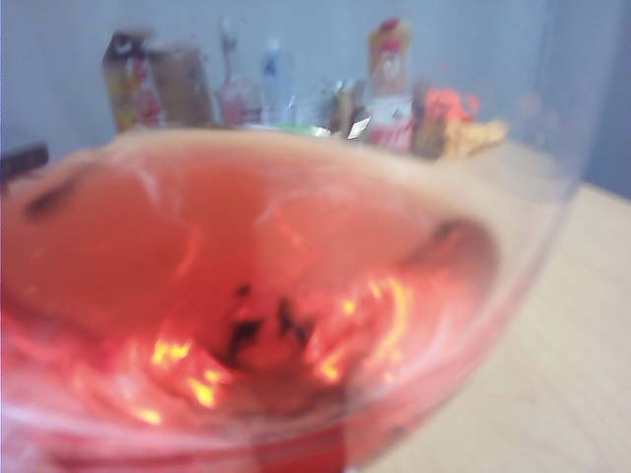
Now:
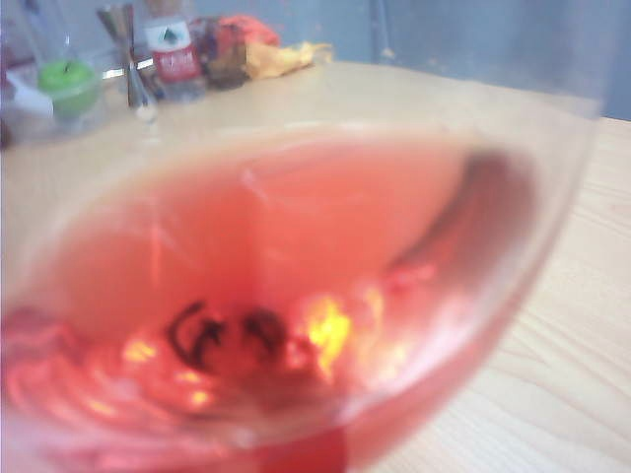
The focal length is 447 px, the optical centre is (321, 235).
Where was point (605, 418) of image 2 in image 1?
out of view
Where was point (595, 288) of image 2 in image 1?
out of view
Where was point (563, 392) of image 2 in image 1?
out of view
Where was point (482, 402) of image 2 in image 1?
out of view
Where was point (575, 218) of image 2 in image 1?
out of view
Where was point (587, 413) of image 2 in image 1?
out of view
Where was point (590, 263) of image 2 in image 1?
out of view
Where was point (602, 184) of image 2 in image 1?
out of view
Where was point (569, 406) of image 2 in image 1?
out of view
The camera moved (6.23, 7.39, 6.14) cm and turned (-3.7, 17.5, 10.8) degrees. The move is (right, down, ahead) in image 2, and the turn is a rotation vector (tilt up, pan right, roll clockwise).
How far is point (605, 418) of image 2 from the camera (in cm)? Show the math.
Same point in image 1: out of view, so can't triangulate
Depth ≈ 20.0 cm
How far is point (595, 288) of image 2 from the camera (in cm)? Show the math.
Same point in image 1: out of view, so can't triangulate
Depth ≈ 27.3 cm
